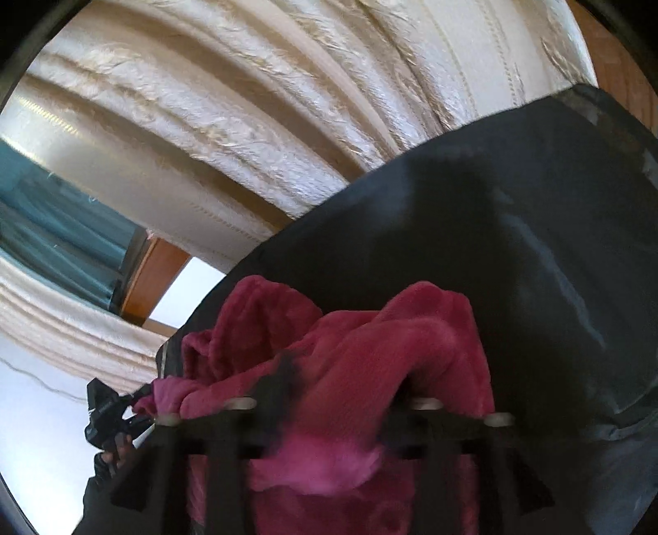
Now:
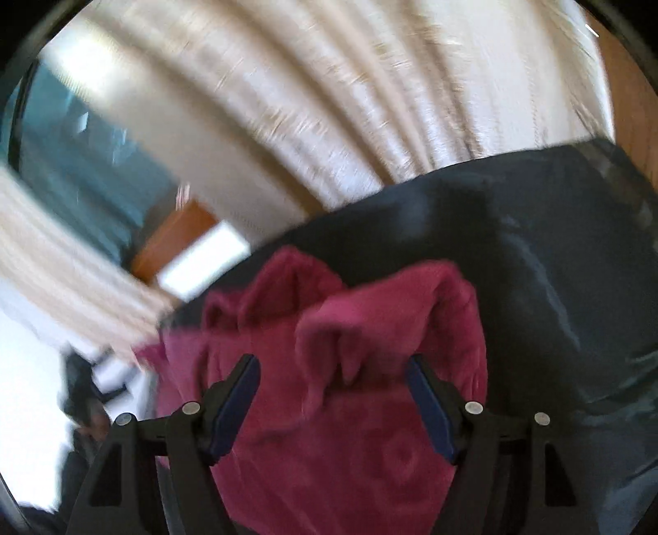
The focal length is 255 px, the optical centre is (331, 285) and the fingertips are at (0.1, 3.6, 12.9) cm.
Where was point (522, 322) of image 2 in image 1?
[533, 322]
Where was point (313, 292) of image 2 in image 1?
[282, 321]
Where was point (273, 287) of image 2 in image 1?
[238, 322]
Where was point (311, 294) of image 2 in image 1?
[279, 324]
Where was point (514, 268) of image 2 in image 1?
[516, 255]
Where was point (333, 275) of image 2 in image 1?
[303, 300]
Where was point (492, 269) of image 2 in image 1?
[490, 261]
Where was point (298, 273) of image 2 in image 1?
[262, 303]
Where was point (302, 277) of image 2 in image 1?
[267, 306]
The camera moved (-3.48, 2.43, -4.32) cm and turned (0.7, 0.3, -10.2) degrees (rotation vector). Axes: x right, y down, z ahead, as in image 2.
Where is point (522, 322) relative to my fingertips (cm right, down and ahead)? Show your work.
In image 1: (533, 322)
Lens distortion: too large to triangulate
Depth ≈ 19.2 cm
Right of the camera ≈ 18.4 cm
Down from the camera ≈ 3.5 cm
Offset = (right, down, depth) - fingertips = (18.4, 3.5, 19.2) - (0.1, 3.6, 12.9) = (18.3, -0.1, 6.3) cm
Between the fingers? no
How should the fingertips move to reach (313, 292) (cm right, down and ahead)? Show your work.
In image 1: (282, 321)
Lens distortion: small
Corrected for the turn = (282, 321) rotated by (-0.7, -0.3, 10.2) degrees = (275, 315)
Shift in x = 275 - 313 = -38 px
Pixels from centre = 275 - 331 = -56 px
Depth = (focal length × move right - pixels from centre × move ahead) / shift = (255 × (-3.48) - (-56) × (-4.32)) / (-38) = (-887.4 - 241.92) / (-38) = -1129.32 / (-38) = 29.7 cm
Right of the camera = (x - centre x) × depth / focal length = (313 - 331) × 29.7 / 255 = -2.1 cm
Down from the camera = (y - centre y) × depth / focal length = (292 - 285) × 29.7 / 255 = 0.8 cm
Offset = (right, down, depth) - fingertips = (-2.1, 0.8, 29.7) - (0.1, 3.6, 12.9) = (-2.2, -2.8, 16.8) cm
Between the fingers? no
